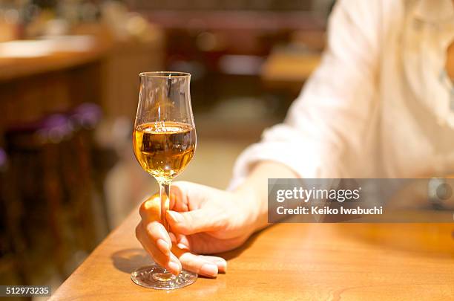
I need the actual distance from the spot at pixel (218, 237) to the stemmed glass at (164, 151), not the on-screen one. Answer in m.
0.094 meters
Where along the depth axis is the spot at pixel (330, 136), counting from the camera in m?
0.939 meters
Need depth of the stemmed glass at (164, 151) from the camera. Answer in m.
0.706 meters
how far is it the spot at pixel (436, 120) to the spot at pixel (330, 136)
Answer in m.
0.122 meters
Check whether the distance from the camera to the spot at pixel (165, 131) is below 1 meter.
yes
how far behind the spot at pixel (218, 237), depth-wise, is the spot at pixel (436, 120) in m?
0.214 meters
